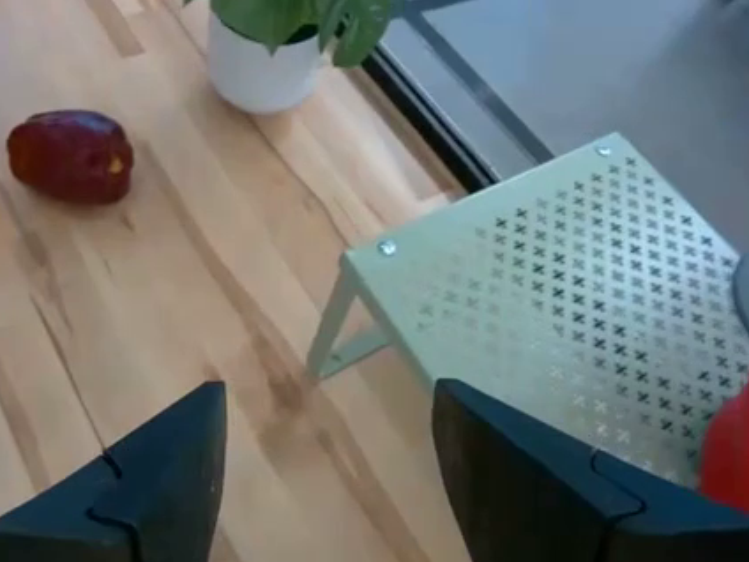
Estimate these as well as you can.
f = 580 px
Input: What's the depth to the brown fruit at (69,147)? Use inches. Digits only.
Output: 15.4
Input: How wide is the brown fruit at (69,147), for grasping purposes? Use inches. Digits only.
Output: 3.3
